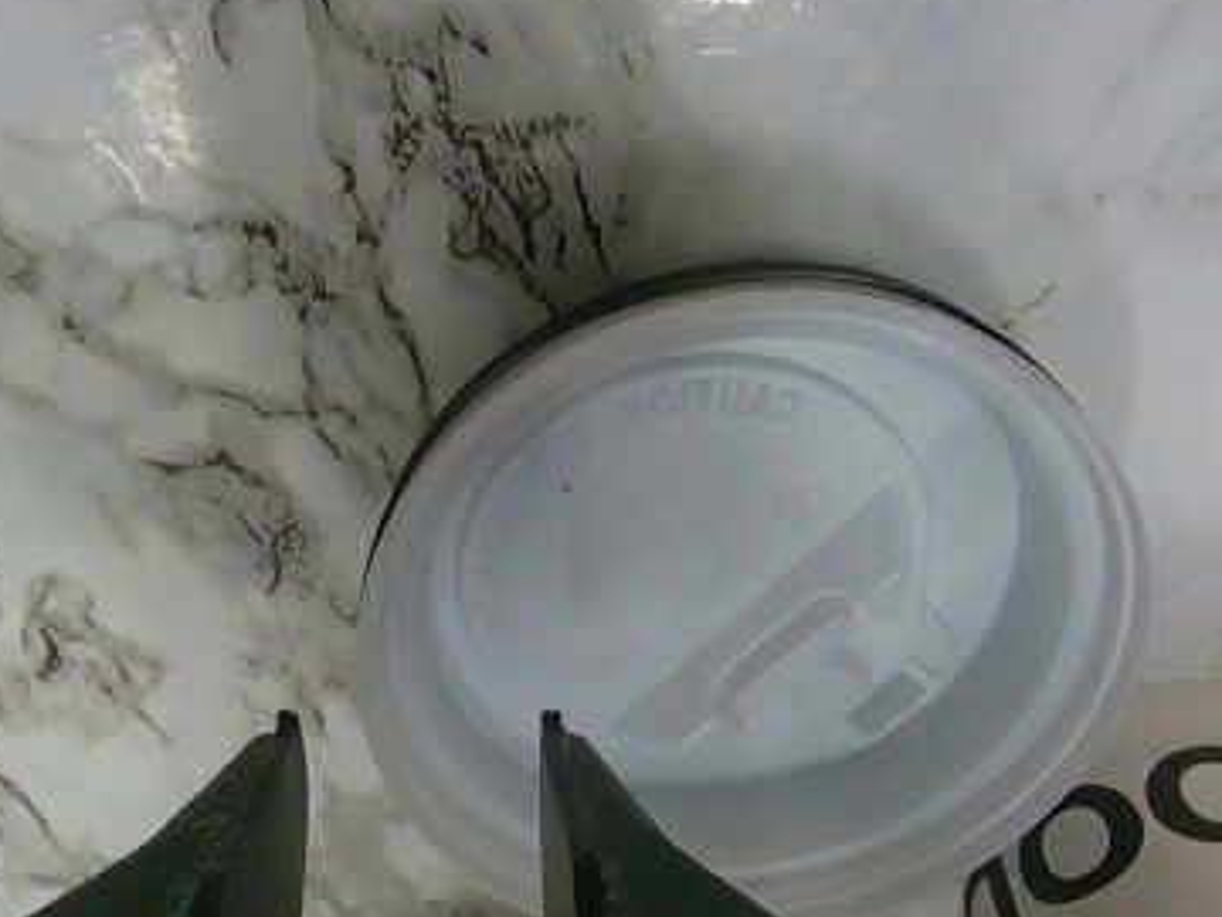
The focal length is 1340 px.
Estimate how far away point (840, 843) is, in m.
0.181
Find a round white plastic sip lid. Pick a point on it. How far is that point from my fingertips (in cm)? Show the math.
Where the fingertips would meet: pixel (419, 757), depth: about 14.9 cm
Round white plastic sip lid: pixel (772, 575), depth: about 16.5 cm
Ahead = object depth - fingertip depth = 16.5 - 14.9 = 1.6 cm
Right of the fingertips: about 4.3 cm
Down from the fingertips: about -2.0 cm
Straight-line distance = sqrt(ahead^2 + right^2 + down^2) = sqrt(1.6^2 + 4.3^2 + (-2.0)^2) = 5.0 cm
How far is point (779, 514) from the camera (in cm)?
16.0
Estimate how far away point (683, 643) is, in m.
0.171
